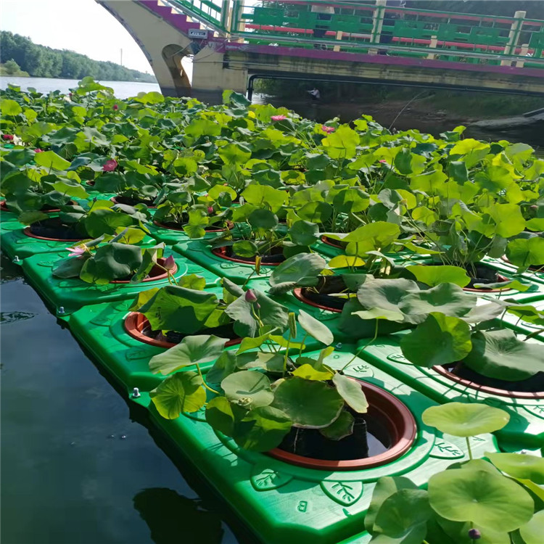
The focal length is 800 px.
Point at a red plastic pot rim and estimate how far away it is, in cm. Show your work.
Position in the image: (392, 421)
Edge pixels: (286, 462), (410, 414)
Span in the image = sqrt((410 - 286)^2 + (462 - 414)^2) = 133 px
Physical span: about 28.4 cm
Distance from the camera = focal length * physical span / span in the image = 800 * 28.4 / 133 = 170.8 cm
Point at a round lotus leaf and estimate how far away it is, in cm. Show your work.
Position in the image: (480, 499)
Edge pixels: (429, 487), (532, 510)
Span in the image = sqrt((532 - 429)^2 + (510 - 487)^2) = 106 px
Physical span: about 16.3 cm
Distance from the camera = focal length * physical span / span in the image = 800 * 16.3 / 106 = 123.0 cm
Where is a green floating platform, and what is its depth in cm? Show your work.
Position in the image: (125, 346)
Edge pixels: (75, 337), (317, 348)
Span in the image = sqrt((317 - 75)^2 + (348 - 337)^2) = 242 px
Physical span: about 61.4 cm
Distance from the camera = focal length * physical span / span in the image = 800 * 61.4 / 242 = 203.0 cm
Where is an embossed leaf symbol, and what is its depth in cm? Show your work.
Position in the image: (268, 479)
Edge pixels: (251, 478), (291, 479)
Span in the image = sqrt((291 - 251)^2 + (479 - 478)^2) = 40 px
Physical span: about 7.6 cm
Distance from the camera = focal length * physical span / span in the image = 800 * 7.6 / 40 = 152.0 cm
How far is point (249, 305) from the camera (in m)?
1.835
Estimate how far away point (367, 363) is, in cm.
193.7
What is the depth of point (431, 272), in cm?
201.9
